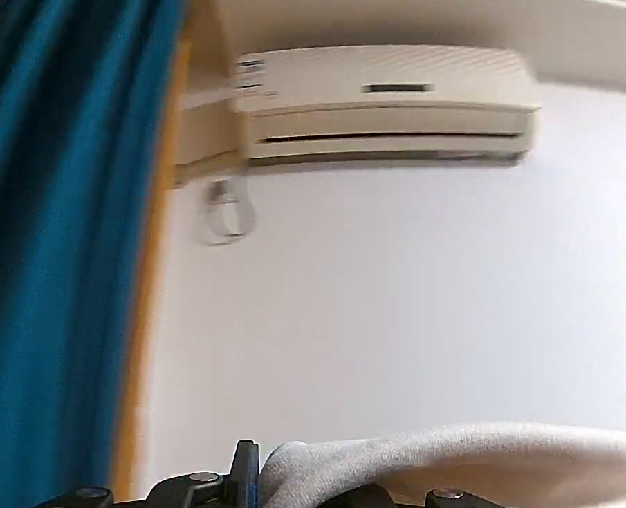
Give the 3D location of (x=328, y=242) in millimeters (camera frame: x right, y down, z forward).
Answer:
(34, -27, 1168)

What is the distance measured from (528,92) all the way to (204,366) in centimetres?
105.2

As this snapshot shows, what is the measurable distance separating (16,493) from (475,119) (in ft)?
4.096

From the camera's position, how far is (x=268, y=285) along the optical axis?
1120 mm

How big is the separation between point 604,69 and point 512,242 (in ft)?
2.562

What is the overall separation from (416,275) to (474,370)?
244 mm

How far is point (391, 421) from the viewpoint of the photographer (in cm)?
99.5

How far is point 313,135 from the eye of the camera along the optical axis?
4.147 feet

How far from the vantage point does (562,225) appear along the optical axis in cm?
119.7

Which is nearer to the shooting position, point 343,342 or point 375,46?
point 343,342

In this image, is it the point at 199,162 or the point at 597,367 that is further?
the point at 199,162

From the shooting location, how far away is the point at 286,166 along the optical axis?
1.260m

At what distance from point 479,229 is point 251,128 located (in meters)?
0.589

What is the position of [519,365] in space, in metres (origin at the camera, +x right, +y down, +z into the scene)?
(0.454, 0.228, 1.046)

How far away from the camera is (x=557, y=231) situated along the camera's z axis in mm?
1190

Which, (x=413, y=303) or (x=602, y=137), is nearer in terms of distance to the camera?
(x=413, y=303)

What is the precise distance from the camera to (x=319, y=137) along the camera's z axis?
49.93 inches

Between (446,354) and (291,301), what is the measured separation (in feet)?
1.146

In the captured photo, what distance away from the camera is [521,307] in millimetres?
1103

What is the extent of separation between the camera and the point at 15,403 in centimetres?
53.9

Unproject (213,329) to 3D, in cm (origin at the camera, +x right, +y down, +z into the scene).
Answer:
(-21.1, 15.8, 107.4)
